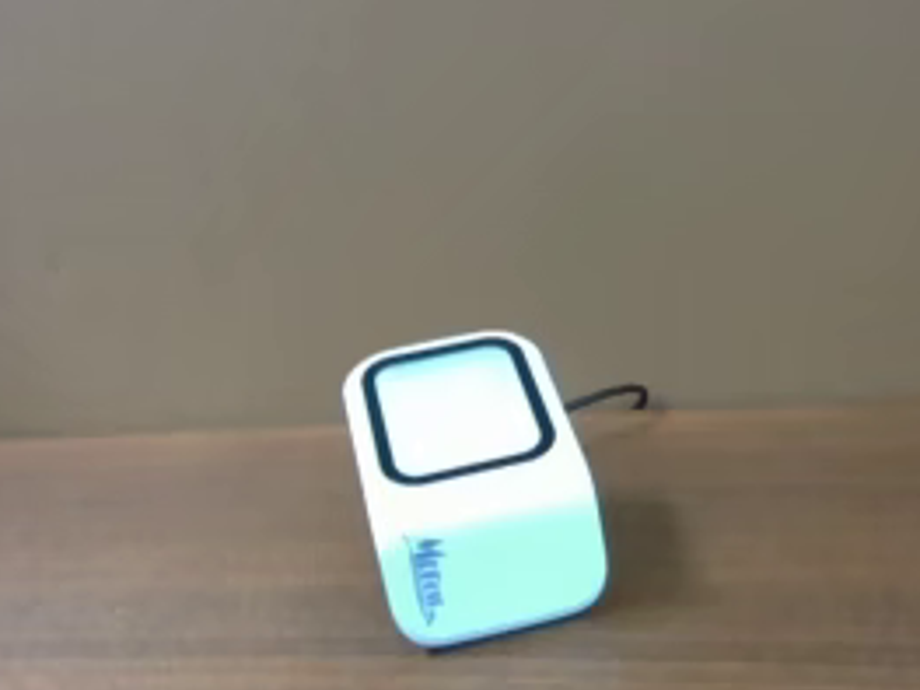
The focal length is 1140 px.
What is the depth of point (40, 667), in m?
0.48
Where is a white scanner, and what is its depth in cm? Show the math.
Pixel: (466, 450)
Edge pixels: (369, 509), (584, 461)
Span in pixels = √((584 − 369)² + (509 − 461)²) = 220 px
Real span ≈ 8.6 cm
Depth = focal length × real span / span in pixels = 1140 × 8.6 / 220 = 44.6 cm
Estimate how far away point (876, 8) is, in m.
0.53
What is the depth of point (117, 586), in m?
0.53
